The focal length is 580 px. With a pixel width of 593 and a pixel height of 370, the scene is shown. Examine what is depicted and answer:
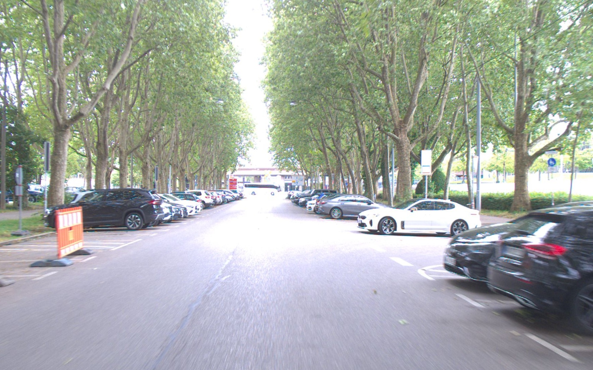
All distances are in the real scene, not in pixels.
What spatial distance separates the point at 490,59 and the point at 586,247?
36.7 m

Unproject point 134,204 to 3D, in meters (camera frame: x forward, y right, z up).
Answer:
(23.09, -6.48, -0.73)

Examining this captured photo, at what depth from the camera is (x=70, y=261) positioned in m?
12.3

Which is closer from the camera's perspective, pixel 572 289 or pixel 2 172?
pixel 572 289

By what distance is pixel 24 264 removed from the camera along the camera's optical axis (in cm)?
1278

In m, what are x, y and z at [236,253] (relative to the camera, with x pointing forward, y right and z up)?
(14.26, -1.49, -1.61)

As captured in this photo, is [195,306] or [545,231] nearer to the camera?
[545,231]

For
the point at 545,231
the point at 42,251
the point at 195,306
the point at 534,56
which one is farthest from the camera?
the point at 534,56

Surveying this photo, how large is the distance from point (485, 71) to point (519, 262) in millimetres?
40719

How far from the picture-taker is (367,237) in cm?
2010

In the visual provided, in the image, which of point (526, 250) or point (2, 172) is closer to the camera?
point (526, 250)

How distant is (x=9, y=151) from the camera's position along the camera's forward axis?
39.2m

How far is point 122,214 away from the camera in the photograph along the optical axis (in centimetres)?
2318

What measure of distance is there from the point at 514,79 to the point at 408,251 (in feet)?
101

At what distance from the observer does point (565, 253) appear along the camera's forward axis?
662 centimetres

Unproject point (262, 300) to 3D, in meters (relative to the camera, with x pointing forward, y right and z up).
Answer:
(8.14, -0.47, -1.55)

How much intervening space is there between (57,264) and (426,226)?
564 inches

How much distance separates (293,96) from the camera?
46673mm

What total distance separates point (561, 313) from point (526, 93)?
1264 inches

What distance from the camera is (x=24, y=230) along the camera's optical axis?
2340cm

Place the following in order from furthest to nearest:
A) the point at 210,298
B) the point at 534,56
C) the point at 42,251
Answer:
the point at 534,56 → the point at 42,251 → the point at 210,298

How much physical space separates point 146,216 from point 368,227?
8.83m

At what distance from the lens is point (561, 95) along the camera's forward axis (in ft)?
110
